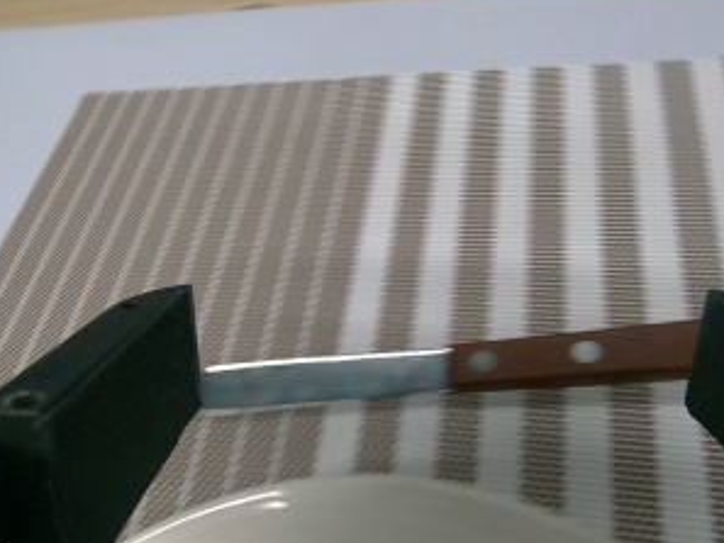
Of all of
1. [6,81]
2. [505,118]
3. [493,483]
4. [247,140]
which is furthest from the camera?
[6,81]

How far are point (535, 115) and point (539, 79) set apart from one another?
0.062 ft

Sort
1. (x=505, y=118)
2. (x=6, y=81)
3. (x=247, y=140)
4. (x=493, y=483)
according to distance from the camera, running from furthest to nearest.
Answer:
(x=6, y=81) > (x=247, y=140) > (x=505, y=118) > (x=493, y=483)

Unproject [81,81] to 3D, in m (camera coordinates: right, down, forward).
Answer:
(-0.136, -0.092, 0.262)

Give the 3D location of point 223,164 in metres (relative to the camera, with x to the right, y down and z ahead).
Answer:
(-0.055, -0.043, 0.214)

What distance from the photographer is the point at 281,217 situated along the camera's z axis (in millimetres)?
194

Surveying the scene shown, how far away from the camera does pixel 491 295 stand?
0.530 ft

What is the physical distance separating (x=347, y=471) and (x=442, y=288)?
0.061 meters

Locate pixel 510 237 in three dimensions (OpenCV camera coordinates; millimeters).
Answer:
(48, -11, 169)

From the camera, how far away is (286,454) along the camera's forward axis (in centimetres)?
15.3

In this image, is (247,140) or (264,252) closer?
(264,252)

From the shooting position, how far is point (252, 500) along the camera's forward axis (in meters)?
0.134

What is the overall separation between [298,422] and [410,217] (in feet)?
0.250

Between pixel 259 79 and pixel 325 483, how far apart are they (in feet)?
0.572

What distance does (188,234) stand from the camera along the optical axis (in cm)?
20.1

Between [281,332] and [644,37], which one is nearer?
[281,332]

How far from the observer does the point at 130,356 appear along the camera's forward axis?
2.83 inches

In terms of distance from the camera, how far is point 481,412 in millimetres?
146

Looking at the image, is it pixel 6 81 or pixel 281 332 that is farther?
pixel 6 81

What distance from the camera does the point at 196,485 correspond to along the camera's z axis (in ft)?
0.509

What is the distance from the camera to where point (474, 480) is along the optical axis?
0.454 feet

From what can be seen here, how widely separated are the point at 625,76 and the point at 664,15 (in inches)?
1.45

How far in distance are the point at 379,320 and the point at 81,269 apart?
118mm
